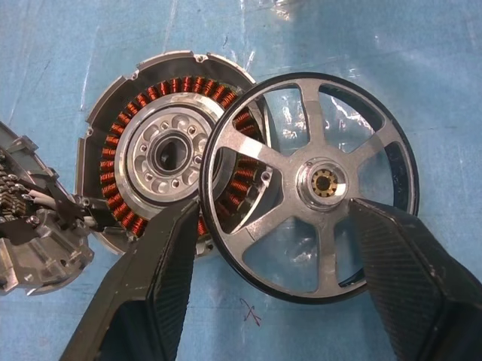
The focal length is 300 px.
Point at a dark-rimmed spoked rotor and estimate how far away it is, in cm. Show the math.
Position in the image: (320, 177)
Edge pixels: (242, 275), (368, 93)
Span in pixels = √((368 − 242)² + (275 − 93)²) = 221 px
True span ≈ 8.2 cm
Depth = focal length × true span ÷ span in pixels = 300 × 8.2 ÷ 221 = 11.1 cm
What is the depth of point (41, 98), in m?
0.204
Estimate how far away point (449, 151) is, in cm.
12.2
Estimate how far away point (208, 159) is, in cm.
10.7
